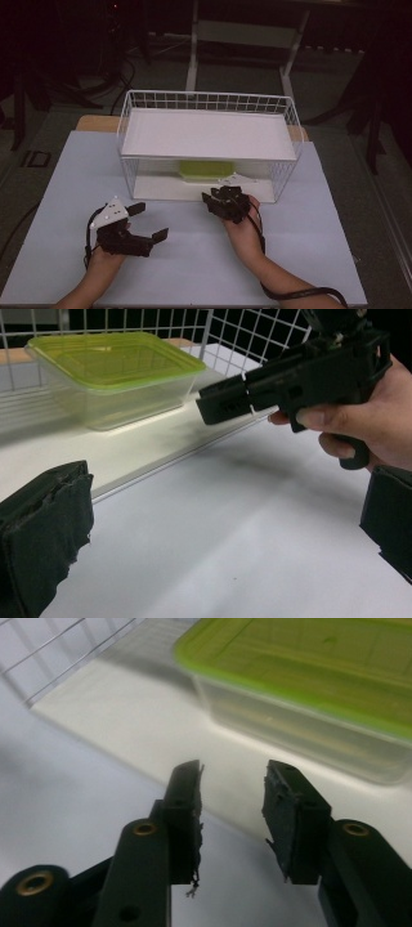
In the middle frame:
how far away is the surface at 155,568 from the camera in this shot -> 0.178 metres
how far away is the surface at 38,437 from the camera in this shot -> 0.224 metres
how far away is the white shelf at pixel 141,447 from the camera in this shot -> 0.248 metres
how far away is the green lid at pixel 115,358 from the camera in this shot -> 0.321 metres
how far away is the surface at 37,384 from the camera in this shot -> 0.291 metres
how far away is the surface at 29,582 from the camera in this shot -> 0.060 metres
